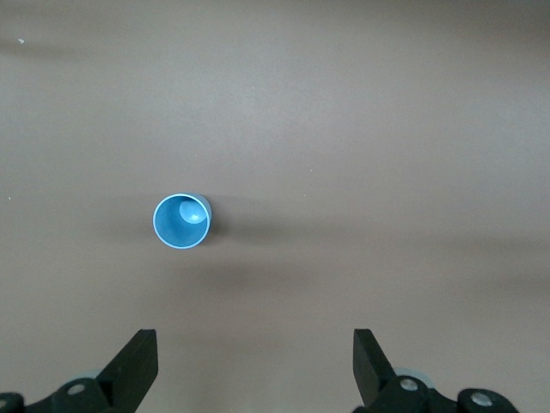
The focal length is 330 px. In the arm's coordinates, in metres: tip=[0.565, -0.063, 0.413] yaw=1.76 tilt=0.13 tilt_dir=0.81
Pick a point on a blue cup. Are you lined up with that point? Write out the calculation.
Blue cup: at (182, 217)
Where the gripper would land: (253, 201)
Gap right in the image ≈ -0.120 m
Gap up in the image ≈ -0.021 m
Image right, in the arm's axes = (cos(yaw), sin(yaw)) = (cos(1.76), sin(1.76)) = (-0.188, 0.982)
Image up, in the arm's axes = (-sin(yaw), cos(yaw)) = (-0.982, -0.188)
Move = gap right × image right + gap up × image up = -0.120 × (-0.188, 0.982) + (-0.021) × (-0.982, -0.188) = (0.043, -0.114) m
New position = tip + move = (0.565, -0.063) + (0.043, -0.114) = (0.608, -0.177) m
Distance to move = √(0.043² + (-0.114)²) = 0.122 m
Lined up (within 0.02 m)? 0.122 ≥ 0.02, so no
